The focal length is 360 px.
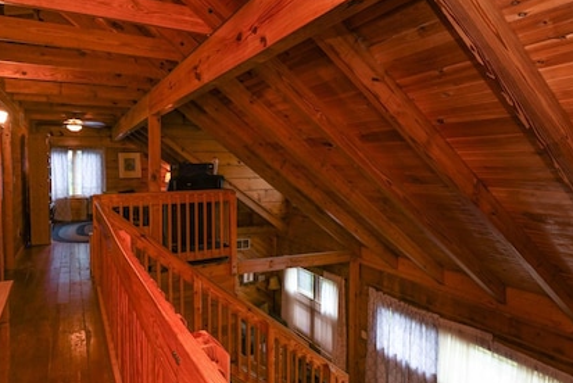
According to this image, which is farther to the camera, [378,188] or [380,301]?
[380,301]

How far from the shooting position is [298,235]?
24.4ft

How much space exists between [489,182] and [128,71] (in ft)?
11.4

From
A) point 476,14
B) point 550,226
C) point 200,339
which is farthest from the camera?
point 550,226

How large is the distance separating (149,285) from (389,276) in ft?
15.6

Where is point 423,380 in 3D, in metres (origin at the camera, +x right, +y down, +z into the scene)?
(1.72, 2.42, 5.01)

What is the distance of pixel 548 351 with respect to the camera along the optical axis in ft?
12.7

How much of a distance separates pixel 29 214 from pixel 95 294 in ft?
12.1

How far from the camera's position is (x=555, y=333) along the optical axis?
12.5ft

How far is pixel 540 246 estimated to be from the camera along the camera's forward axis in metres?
3.09

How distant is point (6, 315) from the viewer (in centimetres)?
302

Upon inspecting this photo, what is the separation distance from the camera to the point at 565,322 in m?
3.68

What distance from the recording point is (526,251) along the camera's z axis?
3.03 m

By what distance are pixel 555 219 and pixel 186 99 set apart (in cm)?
308

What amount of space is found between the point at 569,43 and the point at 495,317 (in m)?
3.49

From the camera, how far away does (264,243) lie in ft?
26.7

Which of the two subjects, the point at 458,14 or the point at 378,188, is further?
the point at 378,188

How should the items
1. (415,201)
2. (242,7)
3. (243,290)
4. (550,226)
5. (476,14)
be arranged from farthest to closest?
(243,290) > (415,201) > (550,226) > (242,7) > (476,14)

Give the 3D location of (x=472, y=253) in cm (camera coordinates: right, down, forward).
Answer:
(176, 58, 375)

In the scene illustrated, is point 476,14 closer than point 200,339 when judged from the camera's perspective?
No

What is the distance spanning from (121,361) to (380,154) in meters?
2.40

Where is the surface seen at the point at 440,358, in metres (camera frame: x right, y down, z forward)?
(1.85, 2.04, 4.79)

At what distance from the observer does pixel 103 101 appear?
5342 mm
